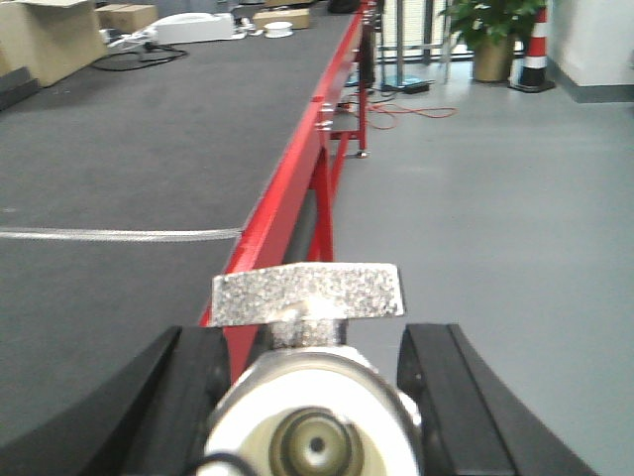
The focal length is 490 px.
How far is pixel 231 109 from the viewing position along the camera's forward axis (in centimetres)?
99.6

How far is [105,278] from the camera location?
65.4cm

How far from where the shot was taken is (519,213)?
2282 mm

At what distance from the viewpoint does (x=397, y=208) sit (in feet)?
7.995

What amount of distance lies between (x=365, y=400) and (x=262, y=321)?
4.5 centimetres

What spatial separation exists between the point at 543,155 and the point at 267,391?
300.5 centimetres

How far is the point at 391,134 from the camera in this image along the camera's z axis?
3257 mm

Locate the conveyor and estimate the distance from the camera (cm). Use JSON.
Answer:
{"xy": [119, 148], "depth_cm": 95.6}

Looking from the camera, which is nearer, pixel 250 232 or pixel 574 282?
pixel 250 232

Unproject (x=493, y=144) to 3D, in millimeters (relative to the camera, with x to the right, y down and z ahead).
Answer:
(1131, -431, 2958)

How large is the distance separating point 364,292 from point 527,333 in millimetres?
1734

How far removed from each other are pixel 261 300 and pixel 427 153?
9.605ft

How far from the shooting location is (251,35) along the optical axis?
62.14 inches

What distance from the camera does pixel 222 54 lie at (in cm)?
135.7

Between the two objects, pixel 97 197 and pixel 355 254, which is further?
pixel 355 254

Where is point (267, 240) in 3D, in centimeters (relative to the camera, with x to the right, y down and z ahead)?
(-5.8, 3.7, 73.6)

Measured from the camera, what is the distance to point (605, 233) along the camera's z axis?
6.837ft

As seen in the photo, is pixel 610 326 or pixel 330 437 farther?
pixel 610 326
